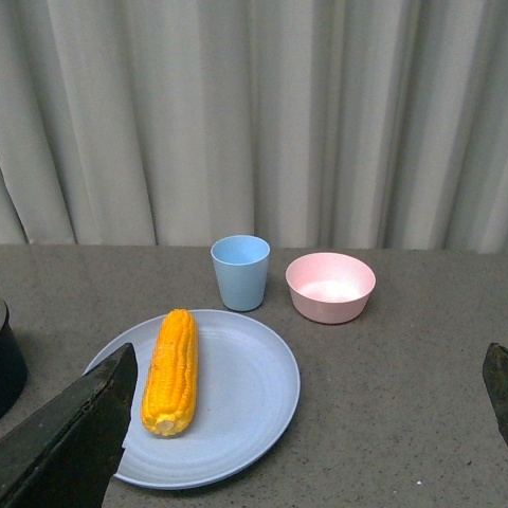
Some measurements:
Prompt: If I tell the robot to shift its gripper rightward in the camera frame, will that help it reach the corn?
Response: no

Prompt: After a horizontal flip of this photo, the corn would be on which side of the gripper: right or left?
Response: right

